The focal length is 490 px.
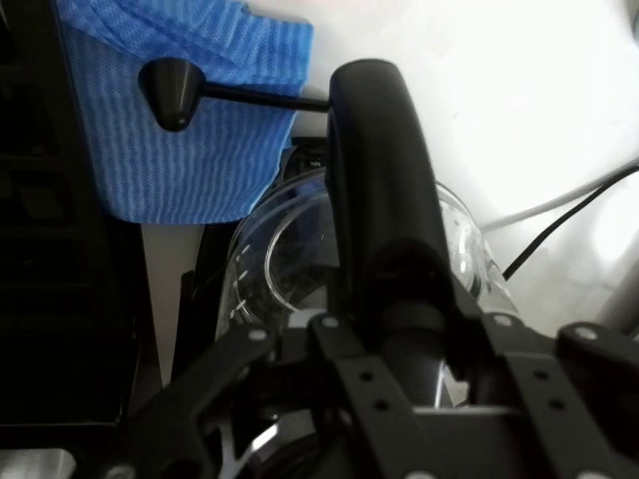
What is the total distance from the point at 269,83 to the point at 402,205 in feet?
0.49

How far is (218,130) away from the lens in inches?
11.00

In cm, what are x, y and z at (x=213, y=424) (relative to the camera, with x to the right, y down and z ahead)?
(-2.0, 3.5, 9.3)

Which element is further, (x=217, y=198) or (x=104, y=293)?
(x=104, y=293)

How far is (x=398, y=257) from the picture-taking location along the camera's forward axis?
0.476ft

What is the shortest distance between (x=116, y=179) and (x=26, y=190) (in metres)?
0.05

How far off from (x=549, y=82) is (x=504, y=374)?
9.95 inches

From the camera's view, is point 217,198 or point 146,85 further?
point 217,198

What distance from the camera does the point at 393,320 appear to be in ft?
0.46

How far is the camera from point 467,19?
0.27 m

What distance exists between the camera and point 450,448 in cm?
8.7

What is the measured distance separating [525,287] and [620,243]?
7.9 centimetres

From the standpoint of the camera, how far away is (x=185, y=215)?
0.976 ft

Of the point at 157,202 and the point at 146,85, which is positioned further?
the point at 157,202

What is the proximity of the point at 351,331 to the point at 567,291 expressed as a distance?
1.232ft

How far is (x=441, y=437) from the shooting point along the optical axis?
0.292 ft

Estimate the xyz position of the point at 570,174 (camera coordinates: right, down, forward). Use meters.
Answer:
(0.174, -0.045, 0.347)

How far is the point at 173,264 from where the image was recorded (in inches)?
14.40

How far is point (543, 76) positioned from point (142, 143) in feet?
0.78

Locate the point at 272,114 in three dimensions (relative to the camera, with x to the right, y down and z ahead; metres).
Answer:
(-0.027, -0.072, 0.279)

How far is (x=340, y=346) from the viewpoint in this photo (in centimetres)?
11.5

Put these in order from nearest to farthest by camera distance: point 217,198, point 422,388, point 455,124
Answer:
1. point 422,388
2. point 217,198
3. point 455,124

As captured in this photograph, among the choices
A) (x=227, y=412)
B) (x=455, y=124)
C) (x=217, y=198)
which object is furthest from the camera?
(x=455, y=124)
